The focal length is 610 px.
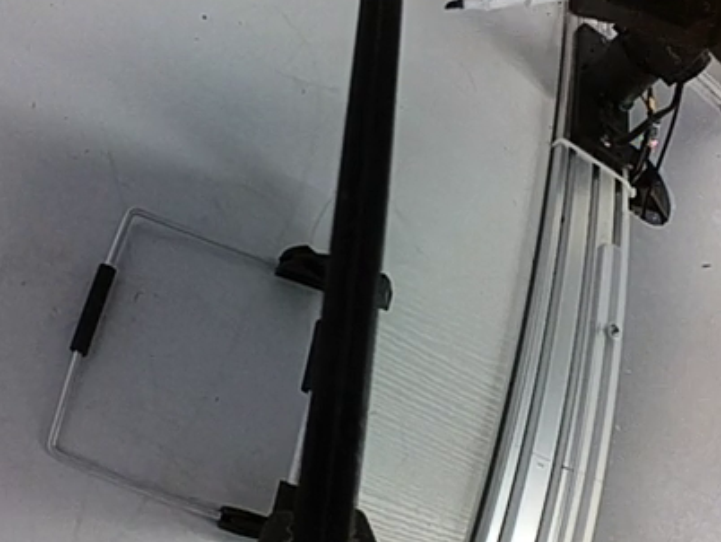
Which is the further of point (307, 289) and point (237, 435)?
point (307, 289)

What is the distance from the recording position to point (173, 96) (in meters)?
0.394

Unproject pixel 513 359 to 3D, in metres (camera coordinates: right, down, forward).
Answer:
(0.110, 0.064, 0.427)

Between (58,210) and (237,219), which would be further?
(237,219)

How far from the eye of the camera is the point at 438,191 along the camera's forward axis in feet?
1.510

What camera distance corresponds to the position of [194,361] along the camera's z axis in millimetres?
334

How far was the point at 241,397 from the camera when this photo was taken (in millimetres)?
337

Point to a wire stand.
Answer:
(149, 393)

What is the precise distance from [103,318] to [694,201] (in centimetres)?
60.6

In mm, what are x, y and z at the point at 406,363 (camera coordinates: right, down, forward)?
(30, 59, 390)

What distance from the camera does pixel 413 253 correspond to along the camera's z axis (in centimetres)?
42.7

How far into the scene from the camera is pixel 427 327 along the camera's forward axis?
408 mm

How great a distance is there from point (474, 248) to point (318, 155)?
0.135 meters

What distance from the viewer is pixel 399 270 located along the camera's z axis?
0.416 m

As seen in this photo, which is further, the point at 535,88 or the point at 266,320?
the point at 535,88

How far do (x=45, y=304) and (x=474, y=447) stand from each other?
278 mm

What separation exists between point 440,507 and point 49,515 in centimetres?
22.7

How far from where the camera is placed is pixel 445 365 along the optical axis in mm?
402
